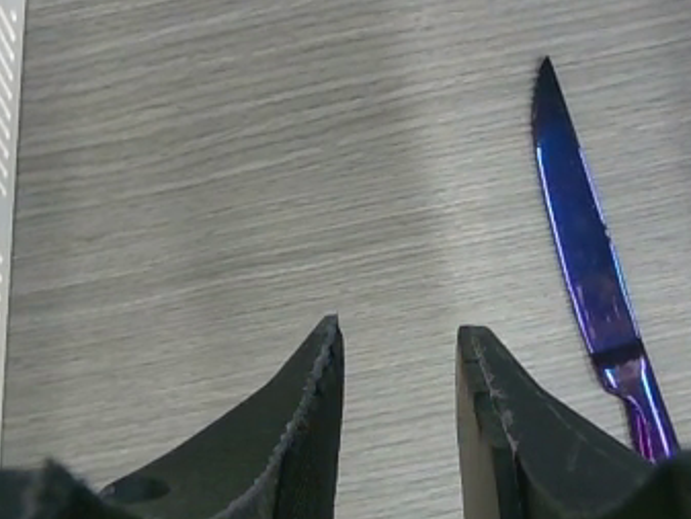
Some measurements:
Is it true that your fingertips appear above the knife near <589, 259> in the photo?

No

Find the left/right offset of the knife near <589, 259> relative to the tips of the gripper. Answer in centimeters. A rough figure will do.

Right 6 centimeters

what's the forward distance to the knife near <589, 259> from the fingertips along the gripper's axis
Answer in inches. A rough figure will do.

4 inches

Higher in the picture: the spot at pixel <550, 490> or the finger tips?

The finger tips

